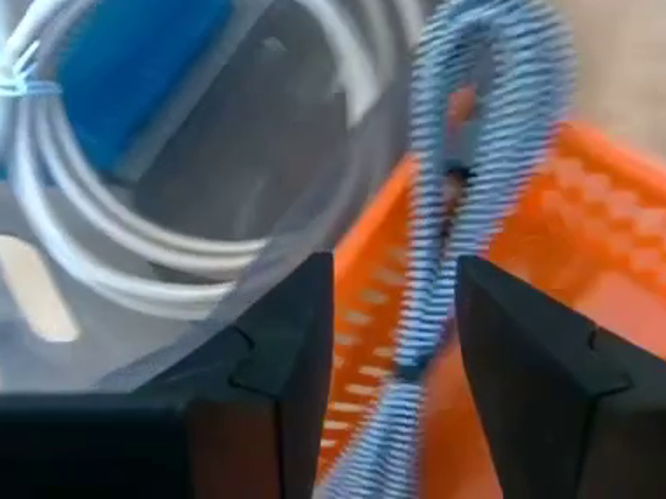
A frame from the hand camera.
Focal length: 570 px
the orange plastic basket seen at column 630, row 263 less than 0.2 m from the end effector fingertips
yep
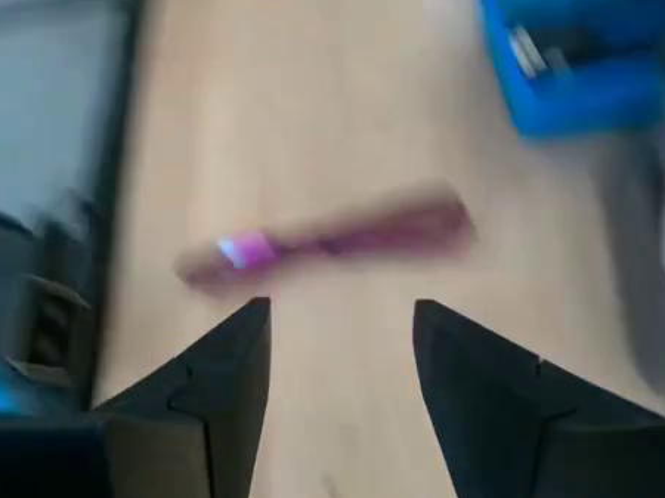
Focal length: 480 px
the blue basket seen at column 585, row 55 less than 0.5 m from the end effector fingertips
yep
